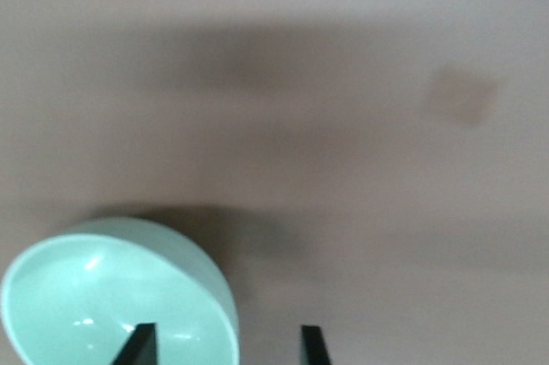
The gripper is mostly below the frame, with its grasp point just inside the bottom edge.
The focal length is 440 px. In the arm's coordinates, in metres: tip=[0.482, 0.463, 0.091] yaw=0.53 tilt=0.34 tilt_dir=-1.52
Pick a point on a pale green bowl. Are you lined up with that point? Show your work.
Pale green bowl: pixel (77, 290)
Going straight down, the gripper lands at: (266, 223)
Error right in the picture ≈ -0.116 m
Error up in the picture ≈ -0.046 m
Picture right, in the arm's axes = (cos(yaw), sin(yaw)) = (cos(0.53), sin(0.53)) = (0.863, 0.506)
Picture up, in the arm's axes = (-sin(yaw), cos(yaw)) = (-0.506, 0.863)
Move = error right × picture right + error up × picture up = -0.116 × (0.863, 0.506) + (-0.046) × (-0.506, 0.863) = (-0.077, -0.098) m
Goal = tip + move = (0.482, 0.463) + (-0.077, -0.098) = (0.405, 0.365) m
Length of the move = √((-0.077)² + (-0.098)²) = 0.125 m
Lined up (within 0.02 m)? 0.125 ≥ 0.02, so no
